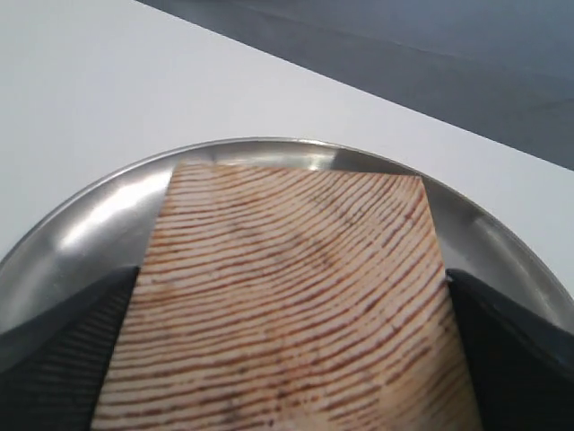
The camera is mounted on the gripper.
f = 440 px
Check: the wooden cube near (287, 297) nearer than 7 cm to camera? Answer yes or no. no
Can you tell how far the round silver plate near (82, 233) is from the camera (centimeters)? roughly 21.5 cm
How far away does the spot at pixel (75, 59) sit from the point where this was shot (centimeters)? roughly 35.9 cm
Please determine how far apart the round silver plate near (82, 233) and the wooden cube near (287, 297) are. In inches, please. roughly 5.9 in
